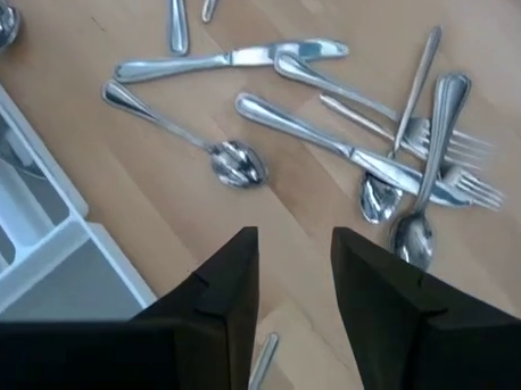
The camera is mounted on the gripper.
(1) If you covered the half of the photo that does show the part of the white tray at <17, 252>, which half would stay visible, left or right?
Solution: right
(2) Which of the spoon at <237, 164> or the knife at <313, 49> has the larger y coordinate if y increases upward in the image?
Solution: the knife
